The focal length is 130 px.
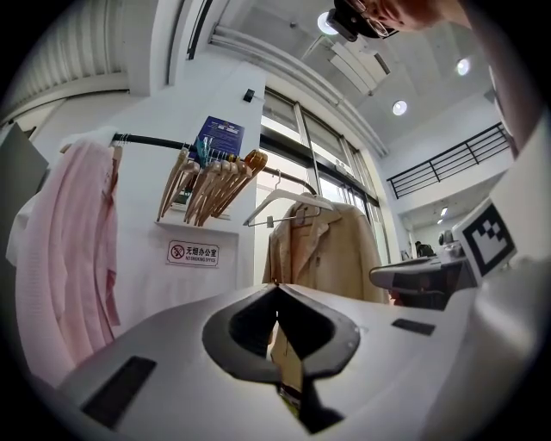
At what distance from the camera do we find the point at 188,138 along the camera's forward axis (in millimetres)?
655

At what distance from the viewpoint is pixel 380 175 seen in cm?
321.1

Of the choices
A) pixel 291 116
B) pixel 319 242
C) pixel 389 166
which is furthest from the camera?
pixel 389 166

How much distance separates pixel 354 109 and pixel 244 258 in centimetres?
454.8

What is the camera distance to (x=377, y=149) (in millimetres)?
3711

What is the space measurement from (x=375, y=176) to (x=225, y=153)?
14.271ft

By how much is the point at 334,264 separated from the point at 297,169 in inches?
63.50

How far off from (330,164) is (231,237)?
6.718ft

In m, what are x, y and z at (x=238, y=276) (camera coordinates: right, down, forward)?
(-0.194, 0.288, 0.627)

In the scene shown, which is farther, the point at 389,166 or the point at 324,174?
the point at 389,166

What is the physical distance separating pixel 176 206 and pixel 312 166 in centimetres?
173.3

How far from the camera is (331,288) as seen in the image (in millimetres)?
360

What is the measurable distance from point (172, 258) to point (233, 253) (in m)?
0.307

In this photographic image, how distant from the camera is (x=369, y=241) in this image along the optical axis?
12.24 inches

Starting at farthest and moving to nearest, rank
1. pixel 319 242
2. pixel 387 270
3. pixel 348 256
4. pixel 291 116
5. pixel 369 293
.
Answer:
pixel 291 116
pixel 319 242
pixel 348 256
pixel 369 293
pixel 387 270

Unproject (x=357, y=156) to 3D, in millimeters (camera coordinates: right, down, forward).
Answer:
(2711, -2126, 3630)

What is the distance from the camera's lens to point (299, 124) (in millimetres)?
2227

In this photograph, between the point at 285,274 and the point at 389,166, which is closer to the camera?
the point at 285,274

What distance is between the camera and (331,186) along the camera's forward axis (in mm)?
2028

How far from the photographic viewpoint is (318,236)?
0.414 m

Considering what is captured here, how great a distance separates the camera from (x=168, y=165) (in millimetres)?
578

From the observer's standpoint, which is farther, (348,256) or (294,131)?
(294,131)

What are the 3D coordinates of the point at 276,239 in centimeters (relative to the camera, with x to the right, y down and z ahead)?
(0.5, 8.4, 57.9)
